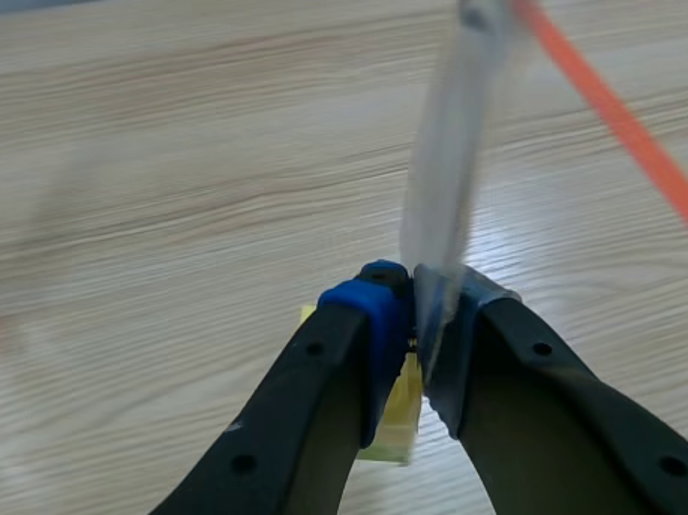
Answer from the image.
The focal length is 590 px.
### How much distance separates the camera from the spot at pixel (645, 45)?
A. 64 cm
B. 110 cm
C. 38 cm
C

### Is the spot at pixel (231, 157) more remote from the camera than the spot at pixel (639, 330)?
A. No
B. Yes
B

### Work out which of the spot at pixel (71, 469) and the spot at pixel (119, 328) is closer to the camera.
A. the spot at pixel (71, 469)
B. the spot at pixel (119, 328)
A

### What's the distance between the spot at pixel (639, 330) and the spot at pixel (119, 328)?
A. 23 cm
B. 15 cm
A

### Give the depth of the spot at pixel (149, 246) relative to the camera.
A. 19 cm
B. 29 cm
B

